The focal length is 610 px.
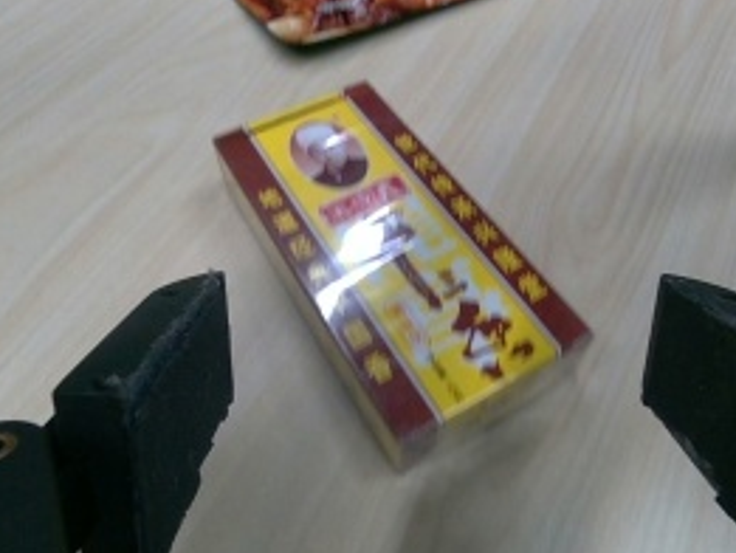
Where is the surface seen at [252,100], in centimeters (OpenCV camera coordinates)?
(-4.6, -7.1, 24.7)

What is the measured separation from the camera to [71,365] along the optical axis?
18.0 cm

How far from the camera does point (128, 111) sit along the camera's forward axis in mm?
245

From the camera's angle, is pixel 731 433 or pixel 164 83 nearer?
pixel 731 433

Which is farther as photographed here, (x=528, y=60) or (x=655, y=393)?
(x=528, y=60)

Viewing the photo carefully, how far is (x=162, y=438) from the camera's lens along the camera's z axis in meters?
0.074

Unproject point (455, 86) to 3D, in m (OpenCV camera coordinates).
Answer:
(0.036, -0.078, 0.250)

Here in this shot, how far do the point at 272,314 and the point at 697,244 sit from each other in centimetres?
14.2

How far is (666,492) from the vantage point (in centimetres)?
15.4

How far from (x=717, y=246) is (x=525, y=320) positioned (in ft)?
0.293

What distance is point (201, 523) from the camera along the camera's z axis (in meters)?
0.153

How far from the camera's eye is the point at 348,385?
0.165 m

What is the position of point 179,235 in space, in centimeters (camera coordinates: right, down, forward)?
(-6.3, -1.4, 20.7)

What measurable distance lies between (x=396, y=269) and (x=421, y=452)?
0.159 ft

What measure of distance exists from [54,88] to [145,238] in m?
0.097

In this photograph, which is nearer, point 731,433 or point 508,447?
point 731,433

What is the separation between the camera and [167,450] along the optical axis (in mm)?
75

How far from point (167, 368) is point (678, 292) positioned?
0.073 meters

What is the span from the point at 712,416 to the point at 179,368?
2.86 inches

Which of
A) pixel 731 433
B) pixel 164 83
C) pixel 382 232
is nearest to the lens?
pixel 731 433

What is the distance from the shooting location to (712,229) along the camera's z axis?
20.3 cm

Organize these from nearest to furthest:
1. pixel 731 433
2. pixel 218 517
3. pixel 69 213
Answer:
1. pixel 731 433
2. pixel 218 517
3. pixel 69 213

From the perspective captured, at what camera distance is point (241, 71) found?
0.846ft
